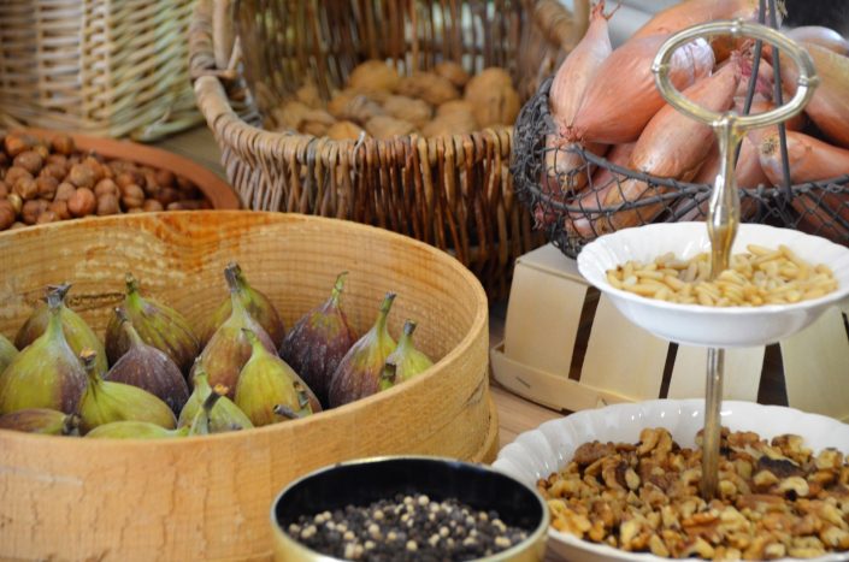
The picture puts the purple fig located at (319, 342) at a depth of 37.6in.
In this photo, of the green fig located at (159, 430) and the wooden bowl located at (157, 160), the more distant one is the wooden bowl.
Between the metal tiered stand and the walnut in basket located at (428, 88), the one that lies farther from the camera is the walnut in basket.
